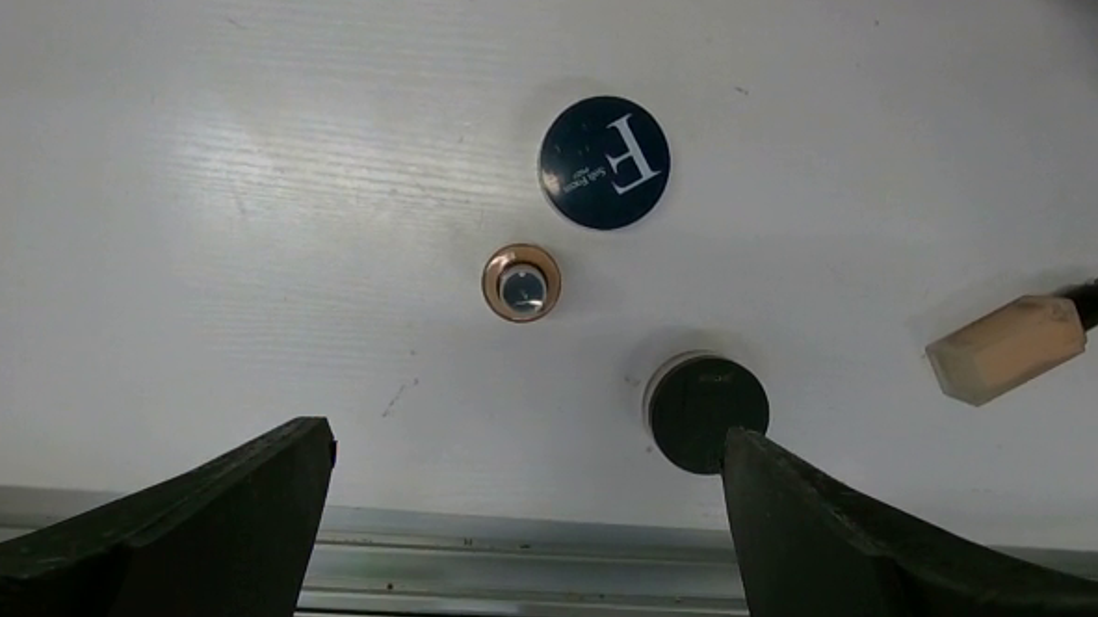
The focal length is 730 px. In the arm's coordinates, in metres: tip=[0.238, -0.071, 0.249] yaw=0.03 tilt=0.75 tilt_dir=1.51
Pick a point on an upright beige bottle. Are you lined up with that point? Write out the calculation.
Upright beige bottle: at (519, 283)
Spot straight below the gripper: (504, 325)
Offset right in the image ~ 0.005 m
Offset up in the image ~ 0.026 m
Image right, in the arm's axes = (cos(yaw), sin(yaw)) = (cos(0.03), sin(0.03)) = (1.000, 0.030)
Image up, in the arm's axes = (-sin(yaw), cos(yaw)) = (-0.030, 1.000)
Move = offset right * image right + offset up * image up = 0.005 * (1.000, 0.030) + 0.026 * (-0.030, 1.000) = (0.004, 0.026) m
Goal = tip + move = (0.238, -0.071) + (0.004, 0.026) = (0.242, -0.045) m
Length of the move = sqrt(0.004**2 + 0.026**2) = 0.026 m
Lined up (within 0.02 m)? 0.026 >= 0.02, so no
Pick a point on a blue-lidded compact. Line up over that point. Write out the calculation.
Blue-lidded compact: at (606, 162)
Spot straight below the gripper: (504, 325)
Offset right in the image ~ 0.048 m
Offset up in the image ~ 0.081 m
Image right, in the arm's axes = (cos(yaw), sin(yaw)) = (cos(0.03), sin(0.03)) = (1.000, 0.030)
Image up, in the arm's axes = (-sin(yaw), cos(yaw)) = (-0.030, 1.000)
Move = offset right * image right + offset up * image up = 0.048 * (1.000, 0.030) + 0.081 * (-0.030, 1.000) = (0.046, 0.082) m
Goal = tip + move = (0.238, -0.071) + (0.046, 0.082) = (0.284, 0.011) m
Length of the move = sqrt(0.046**2 + 0.082**2) = 0.094 m
Lined up before moving (within 0.02 m)? 0.094 >= 0.02, so no
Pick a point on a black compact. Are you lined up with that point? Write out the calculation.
Black compact: at (705, 413)
Spot straight below the gripper: (504, 325)
Offset right in the image ~ 0.102 m
Offset up in the image ~ -0.043 m
Image right, in the arm's axes = (cos(yaw), sin(yaw)) = (cos(0.03), sin(0.03)) = (1.000, 0.030)
Image up, in the arm's axes = (-sin(yaw), cos(yaw)) = (-0.030, 1.000)
Move = offset right * image right + offset up * image up = 0.102 * (1.000, 0.030) + (-0.043) * (-0.030, 1.000) = (0.103, -0.040) m
Goal = tip + move = (0.238, -0.071) + (0.103, -0.040) = (0.341, -0.111) m
Length of the move = sqrt(0.103**2 + (-0.040)**2) = 0.110 m
Lined up (within 0.02 m)? 0.110 >= 0.02, so no
